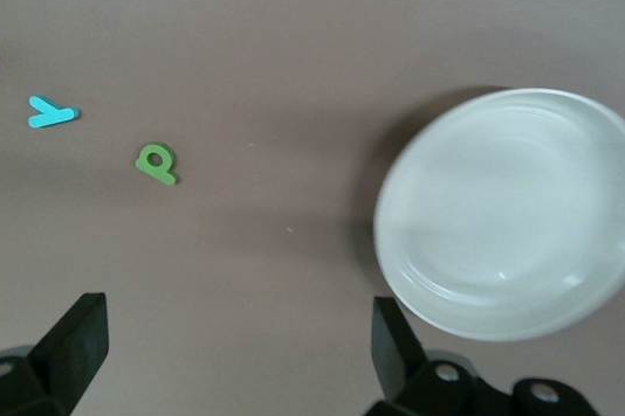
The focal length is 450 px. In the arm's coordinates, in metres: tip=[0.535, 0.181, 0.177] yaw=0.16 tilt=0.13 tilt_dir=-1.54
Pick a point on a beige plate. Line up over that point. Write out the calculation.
Beige plate: pixel (510, 212)
Going straight down, the gripper lands at: (260, 163)
Offset right in the image ≈ 0.190 m
Offset up in the image ≈ -0.039 m
Image right, in the arm's axes = (cos(yaw), sin(yaw)) = (cos(0.16), sin(0.16)) = (0.987, 0.159)
Image up, in the arm's axes = (-sin(yaw), cos(yaw)) = (-0.159, 0.987)
Move = offset right * image right + offset up * image up = 0.190 * (0.987, 0.159) + (-0.039) * (-0.159, 0.987) = (0.194, -0.008) m
New position = tip + move = (0.535, 0.181) + (0.194, -0.008) = (0.729, 0.173) m
Distance to move = sqrt(0.194^2 + (-0.008)^2) = 0.194 m
Lined up already (within 0.02 m)? 0.194 >= 0.02, so no
